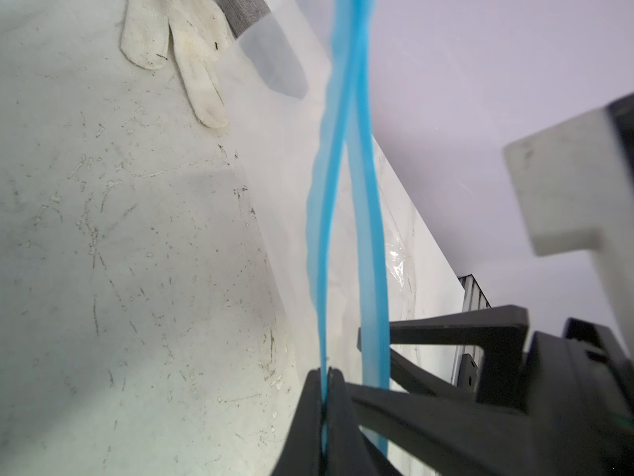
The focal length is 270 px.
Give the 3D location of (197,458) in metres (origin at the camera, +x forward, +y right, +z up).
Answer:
(0.166, -0.072, -0.124)

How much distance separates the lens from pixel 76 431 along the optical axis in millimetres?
139

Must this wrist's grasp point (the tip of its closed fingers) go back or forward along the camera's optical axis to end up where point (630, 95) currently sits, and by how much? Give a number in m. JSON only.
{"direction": "back", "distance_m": 0.037}

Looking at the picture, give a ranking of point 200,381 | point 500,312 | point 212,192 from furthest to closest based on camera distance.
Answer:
point 212,192 > point 200,381 > point 500,312

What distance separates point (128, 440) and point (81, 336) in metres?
0.059

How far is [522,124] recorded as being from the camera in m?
0.446

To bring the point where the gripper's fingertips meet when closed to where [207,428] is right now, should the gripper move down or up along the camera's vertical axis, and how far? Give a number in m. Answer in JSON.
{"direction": "down", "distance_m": 0.063}

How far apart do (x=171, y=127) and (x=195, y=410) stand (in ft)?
0.678

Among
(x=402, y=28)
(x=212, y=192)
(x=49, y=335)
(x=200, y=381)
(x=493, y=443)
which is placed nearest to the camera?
(x=493, y=443)

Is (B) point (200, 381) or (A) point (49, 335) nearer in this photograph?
(A) point (49, 335)

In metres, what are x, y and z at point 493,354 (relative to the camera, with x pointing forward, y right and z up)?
(0.117, 0.079, -0.049)

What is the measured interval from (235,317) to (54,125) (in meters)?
0.169

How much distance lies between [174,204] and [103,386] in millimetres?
117

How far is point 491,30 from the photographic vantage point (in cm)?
42.2

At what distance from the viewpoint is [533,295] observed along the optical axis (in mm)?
549

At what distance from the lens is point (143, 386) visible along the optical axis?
16.2 cm

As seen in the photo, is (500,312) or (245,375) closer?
(500,312)

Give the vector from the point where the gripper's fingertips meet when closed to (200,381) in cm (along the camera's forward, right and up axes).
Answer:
(8.7, -8.0, -3.9)

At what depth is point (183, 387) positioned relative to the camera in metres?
0.174

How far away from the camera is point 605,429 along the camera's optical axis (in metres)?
0.072

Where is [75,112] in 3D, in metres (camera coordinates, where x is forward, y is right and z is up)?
(0.190, -0.167, 0.082)

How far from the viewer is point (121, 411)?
15.2 centimetres

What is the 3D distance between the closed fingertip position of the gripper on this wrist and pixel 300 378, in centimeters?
14.8

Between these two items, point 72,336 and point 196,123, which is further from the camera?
point 196,123

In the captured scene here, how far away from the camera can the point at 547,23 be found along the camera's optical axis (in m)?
0.386

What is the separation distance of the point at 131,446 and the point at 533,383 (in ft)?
0.641

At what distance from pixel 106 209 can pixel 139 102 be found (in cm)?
9.7
